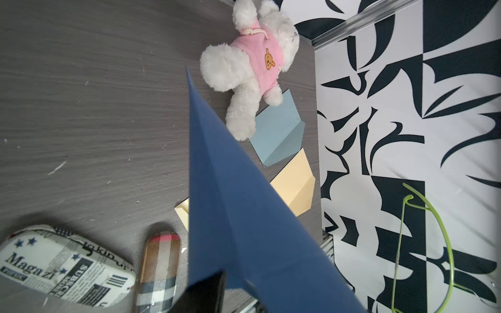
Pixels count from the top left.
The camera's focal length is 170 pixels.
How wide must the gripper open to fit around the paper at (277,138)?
~14.9 centimetres.
